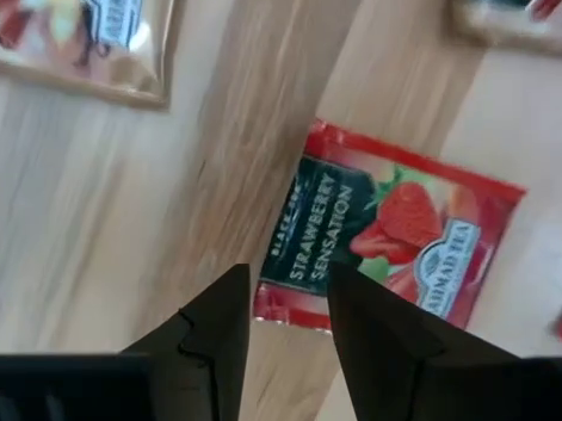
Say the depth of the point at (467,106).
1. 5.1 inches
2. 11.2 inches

1

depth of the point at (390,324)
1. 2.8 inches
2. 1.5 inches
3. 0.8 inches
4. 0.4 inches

1

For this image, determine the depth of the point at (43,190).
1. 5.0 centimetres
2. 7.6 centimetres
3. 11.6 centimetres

3

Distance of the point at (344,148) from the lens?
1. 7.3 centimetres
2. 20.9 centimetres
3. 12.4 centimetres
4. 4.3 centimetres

3

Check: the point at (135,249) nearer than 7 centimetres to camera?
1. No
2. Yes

1

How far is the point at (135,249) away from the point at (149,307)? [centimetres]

2.0 centimetres

